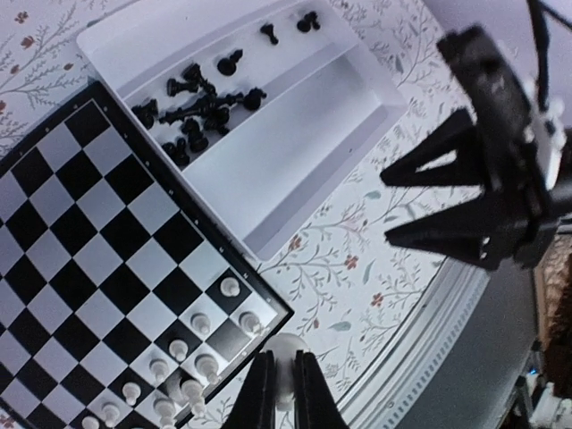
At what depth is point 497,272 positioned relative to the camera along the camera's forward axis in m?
0.465

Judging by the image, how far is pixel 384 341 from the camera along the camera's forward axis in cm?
34.3

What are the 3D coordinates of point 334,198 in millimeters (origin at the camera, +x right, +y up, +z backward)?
(55, 12, -326)

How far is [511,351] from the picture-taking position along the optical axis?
496 mm

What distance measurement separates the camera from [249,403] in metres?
0.064

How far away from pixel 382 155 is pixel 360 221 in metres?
0.091

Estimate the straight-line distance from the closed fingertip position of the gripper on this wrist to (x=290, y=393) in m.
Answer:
0.013

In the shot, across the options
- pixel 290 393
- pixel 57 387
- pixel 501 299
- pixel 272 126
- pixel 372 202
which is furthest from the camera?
pixel 501 299

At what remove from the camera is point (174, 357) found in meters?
0.228

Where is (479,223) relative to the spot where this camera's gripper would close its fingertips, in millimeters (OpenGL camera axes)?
(103, 45, -45)

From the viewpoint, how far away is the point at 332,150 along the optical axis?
32.7 centimetres

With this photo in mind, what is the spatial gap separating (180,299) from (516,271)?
63.5cm

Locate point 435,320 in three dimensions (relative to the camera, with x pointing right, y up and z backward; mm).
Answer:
(219, -159, -384)

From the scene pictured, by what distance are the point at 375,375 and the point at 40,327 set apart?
1.207 feet

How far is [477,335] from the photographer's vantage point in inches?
16.93

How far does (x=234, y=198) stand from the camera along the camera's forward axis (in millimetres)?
278

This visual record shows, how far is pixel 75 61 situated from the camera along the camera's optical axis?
0.222 m

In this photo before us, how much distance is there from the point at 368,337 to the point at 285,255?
0.151 metres

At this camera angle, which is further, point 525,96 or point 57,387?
point 57,387

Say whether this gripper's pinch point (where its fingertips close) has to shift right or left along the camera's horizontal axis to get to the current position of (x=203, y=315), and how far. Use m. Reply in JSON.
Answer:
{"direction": "left", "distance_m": 0.068}

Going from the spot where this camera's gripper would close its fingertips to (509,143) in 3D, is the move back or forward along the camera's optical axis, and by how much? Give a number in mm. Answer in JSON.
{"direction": "forward", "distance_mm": 47}

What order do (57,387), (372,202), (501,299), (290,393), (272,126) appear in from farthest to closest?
(501,299), (372,202), (272,126), (57,387), (290,393)

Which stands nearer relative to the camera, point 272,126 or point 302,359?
point 302,359

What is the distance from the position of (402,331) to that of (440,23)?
1.859 ft

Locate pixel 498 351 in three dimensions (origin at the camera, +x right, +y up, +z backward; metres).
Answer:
(0.434, -0.286, -0.466)

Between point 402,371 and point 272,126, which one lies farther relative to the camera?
point 402,371

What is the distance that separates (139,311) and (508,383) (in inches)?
30.42
